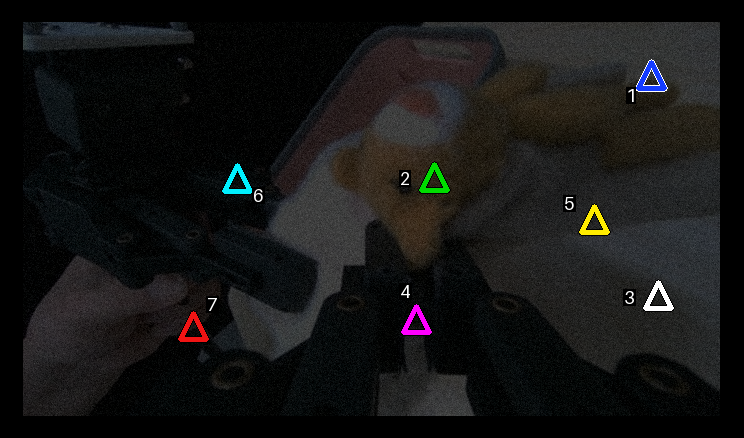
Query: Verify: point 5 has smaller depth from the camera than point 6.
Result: yes
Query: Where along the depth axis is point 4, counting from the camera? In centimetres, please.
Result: 9 cm
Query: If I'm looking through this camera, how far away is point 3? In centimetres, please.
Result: 21 cm
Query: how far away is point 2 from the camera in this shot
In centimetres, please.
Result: 9 cm
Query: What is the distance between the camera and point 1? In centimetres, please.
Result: 27 cm
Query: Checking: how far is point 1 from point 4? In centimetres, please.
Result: 30 cm
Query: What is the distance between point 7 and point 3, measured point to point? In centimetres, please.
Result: 28 cm
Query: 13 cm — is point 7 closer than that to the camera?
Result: no
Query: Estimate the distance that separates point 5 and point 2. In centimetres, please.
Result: 6 cm
